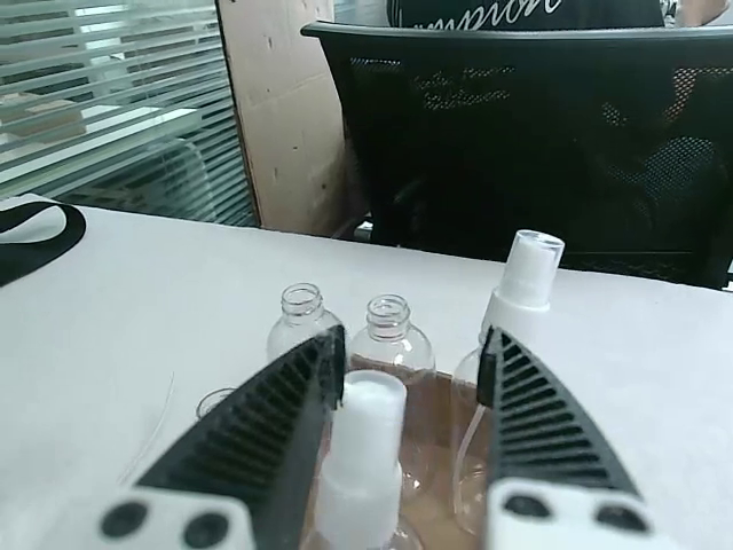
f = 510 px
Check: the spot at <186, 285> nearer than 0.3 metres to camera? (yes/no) No
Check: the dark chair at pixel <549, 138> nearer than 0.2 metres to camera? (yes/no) No
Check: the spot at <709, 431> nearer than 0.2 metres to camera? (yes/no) No
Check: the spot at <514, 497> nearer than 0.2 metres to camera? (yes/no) Yes
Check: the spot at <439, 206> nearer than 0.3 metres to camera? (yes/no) No
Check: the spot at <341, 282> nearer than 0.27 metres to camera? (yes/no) No
